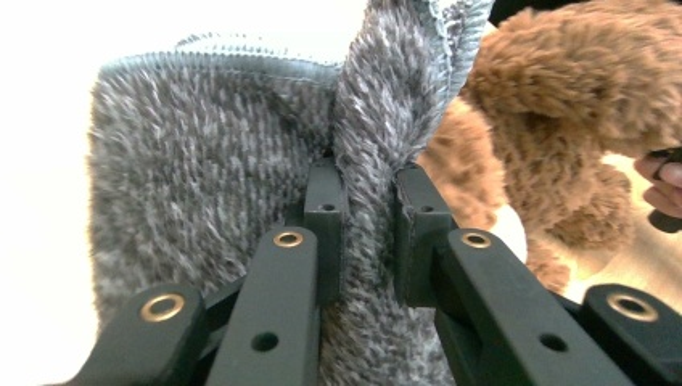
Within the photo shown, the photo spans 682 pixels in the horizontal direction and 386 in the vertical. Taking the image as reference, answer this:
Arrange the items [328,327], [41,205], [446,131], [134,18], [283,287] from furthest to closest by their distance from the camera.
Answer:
1. [134,18]
2. [41,205]
3. [446,131]
4. [328,327]
5. [283,287]

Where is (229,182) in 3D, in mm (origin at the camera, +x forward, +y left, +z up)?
(105, 34, 3)

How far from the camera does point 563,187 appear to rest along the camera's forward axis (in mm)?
202

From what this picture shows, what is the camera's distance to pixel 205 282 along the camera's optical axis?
112 millimetres

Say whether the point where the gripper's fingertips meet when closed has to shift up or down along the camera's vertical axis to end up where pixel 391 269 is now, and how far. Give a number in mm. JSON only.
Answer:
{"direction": "down", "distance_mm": 25}

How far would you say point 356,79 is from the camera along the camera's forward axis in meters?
0.095

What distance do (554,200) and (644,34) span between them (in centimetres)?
9.3

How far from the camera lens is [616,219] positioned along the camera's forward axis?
262 millimetres

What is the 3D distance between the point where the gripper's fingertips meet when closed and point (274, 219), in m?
0.029

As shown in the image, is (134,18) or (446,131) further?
(134,18)

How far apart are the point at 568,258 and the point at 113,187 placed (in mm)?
320

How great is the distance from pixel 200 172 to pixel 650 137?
0.181m

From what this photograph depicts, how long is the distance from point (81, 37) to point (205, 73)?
0.227 metres

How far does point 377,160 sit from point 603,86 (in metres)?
0.121

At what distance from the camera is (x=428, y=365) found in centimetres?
9.8

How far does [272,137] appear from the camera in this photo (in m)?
0.105

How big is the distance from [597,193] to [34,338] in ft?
1.131

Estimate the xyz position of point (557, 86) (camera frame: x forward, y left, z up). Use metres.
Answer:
(0.158, -0.099, 0.049)

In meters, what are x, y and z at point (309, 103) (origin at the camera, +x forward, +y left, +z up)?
(0.104, 0.009, 0.027)

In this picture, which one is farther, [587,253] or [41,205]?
[587,253]

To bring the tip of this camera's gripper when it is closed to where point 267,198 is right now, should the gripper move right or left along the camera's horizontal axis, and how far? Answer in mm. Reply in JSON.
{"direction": "left", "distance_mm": 28}

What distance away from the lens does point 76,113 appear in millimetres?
215

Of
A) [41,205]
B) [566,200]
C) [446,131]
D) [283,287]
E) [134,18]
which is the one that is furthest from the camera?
[134,18]

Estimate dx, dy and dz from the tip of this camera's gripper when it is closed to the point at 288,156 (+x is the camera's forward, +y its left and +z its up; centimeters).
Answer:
(0.0, 2.1, 0.7)

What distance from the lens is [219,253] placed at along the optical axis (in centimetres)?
11.1

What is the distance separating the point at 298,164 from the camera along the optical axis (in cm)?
11.0
